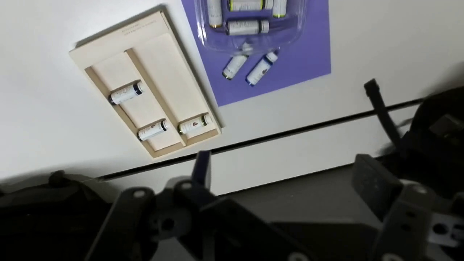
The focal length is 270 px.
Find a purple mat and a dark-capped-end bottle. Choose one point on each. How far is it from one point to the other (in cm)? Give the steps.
Purple mat: at (308, 61), depth ~ 55.2 cm
Dark-capped-end bottle: at (125, 94), depth ~ 52.6 cm
Gap in the image plane ~ 37.6 cm
Depth gap = 55.2 - 52.6 = 2.6 cm
Total distance = sqrt(gap in the image plane**2 + depth gap**2) = sqrt(37.6**2 + 2.6**2) = 37.7 cm
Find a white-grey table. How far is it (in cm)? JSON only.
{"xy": [40, 94], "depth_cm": 52.5}
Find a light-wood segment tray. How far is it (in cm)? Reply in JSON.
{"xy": [105, 49], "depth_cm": 47.0}
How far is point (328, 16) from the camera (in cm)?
50.3
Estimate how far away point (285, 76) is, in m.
0.565
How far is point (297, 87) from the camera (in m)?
0.587
